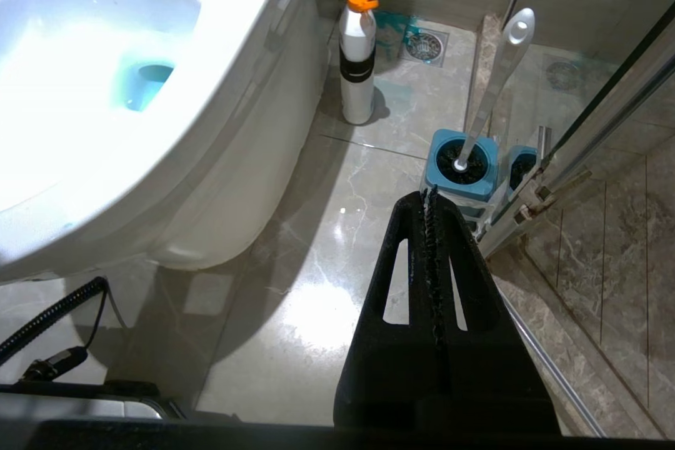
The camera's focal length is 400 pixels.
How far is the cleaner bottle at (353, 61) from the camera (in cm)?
64.7
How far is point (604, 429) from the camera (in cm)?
58.8
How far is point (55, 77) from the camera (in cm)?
49.5
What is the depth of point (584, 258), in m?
0.719
